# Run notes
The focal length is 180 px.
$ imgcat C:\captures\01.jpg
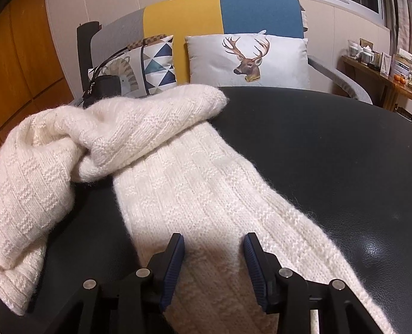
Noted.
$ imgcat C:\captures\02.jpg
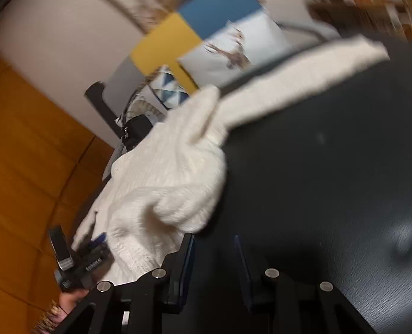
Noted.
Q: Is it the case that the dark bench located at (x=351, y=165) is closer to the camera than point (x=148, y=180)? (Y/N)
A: Y
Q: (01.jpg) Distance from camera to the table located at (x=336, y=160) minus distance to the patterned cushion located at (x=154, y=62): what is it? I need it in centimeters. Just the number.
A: -48.9
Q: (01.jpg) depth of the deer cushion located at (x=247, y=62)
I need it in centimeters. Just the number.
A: 60.4
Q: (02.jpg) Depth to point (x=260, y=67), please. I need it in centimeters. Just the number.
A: 36.5
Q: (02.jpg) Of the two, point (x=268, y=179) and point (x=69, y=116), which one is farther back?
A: point (x=69, y=116)
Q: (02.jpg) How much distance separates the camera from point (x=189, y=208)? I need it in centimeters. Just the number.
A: 18.2
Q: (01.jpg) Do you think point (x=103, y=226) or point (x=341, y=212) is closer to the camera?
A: point (x=341, y=212)
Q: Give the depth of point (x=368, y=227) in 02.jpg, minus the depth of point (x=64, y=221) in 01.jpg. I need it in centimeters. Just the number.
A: -6.8
